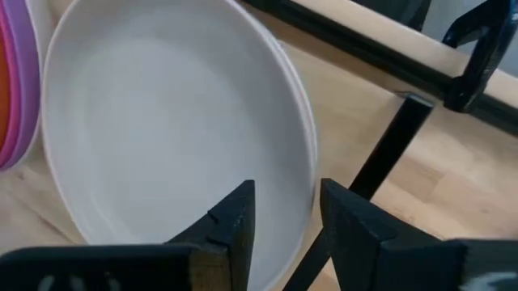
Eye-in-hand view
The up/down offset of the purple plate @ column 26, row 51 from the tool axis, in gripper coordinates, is 5.4 cm up.
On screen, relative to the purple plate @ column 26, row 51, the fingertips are lower.
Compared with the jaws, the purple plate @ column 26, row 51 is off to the left.
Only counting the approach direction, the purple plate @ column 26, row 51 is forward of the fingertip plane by 7.6 cm.
